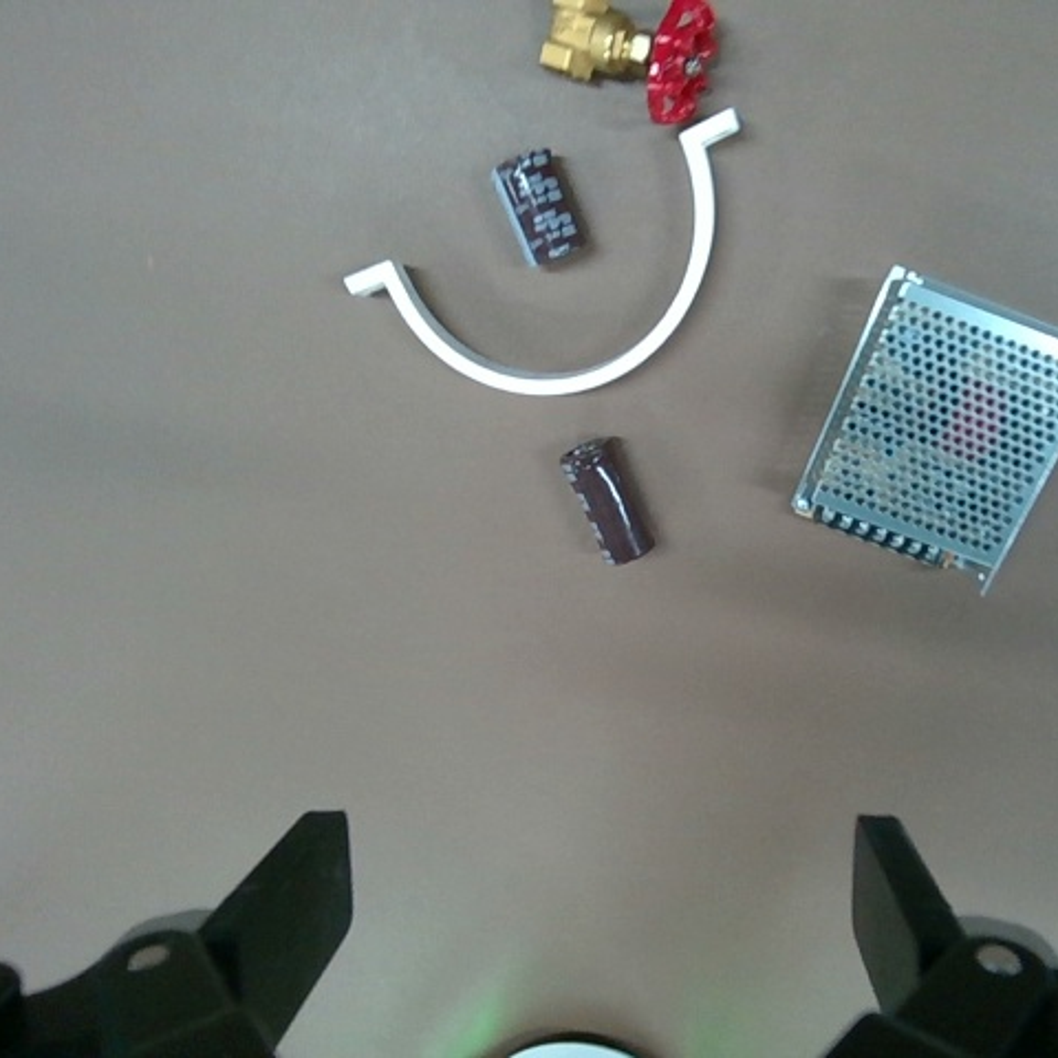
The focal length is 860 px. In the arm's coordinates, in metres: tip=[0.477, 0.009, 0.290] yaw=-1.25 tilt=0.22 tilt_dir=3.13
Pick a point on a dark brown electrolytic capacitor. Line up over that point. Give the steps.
Dark brown electrolytic capacitor: at (591, 463)
Where the gripper would land: (676, 486)
Error right in the picture ≈ -0.042 m
Error up in the picture ≈ 0.017 m
Picture right, in the arm's axes = (cos(yaw), sin(yaw)) = (cos(-1.25), sin(-1.25)) = (0.315, -0.949)
Picture up, in the arm's axes = (-sin(yaw), cos(yaw)) = (0.949, 0.315)
Move = error right × picture right + error up × picture up = -0.042 × (0.315, -0.949) + 0.017 × (0.949, 0.315) = (0.003, 0.045) m
Goal = tip + move = (0.477, 0.009) + (0.003, 0.045) = (0.480, 0.054) m
Length of the move = √(0.003² + 0.045²) = 0.045 m
Lined up before moving (within 0.02 m)? 0.045 ≥ 0.02, so no
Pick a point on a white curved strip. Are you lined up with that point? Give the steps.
White curved strip: at (391, 276)
Where the gripper would land: (676, 486)
Error right in the picture ≈ -0.132 m
Error up in the picture ≈ 0.109 m
Picture right, in the arm's axes = (cos(yaw), sin(yaw)) = (cos(-1.25), sin(-1.25)) = (0.315, -0.949)
Picture up, in the arm's axes = (-sin(yaw), cos(yaw)) = (0.949, 0.315)
Move = error right × picture right + error up × picture up = -0.132 × (0.315, -0.949) + 0.109 × (0.949, 0.315) = (0.062, 0.160) m
Goal = tip + move = (0.477, 0.009) + (0.062, 0.160) = (0.539, 0.169) m
Length of the move = √(0.062² + 0.160²) = 0.172 m
Lined up (within 0.02 m)? 0.172 ≥ 0.02, so no
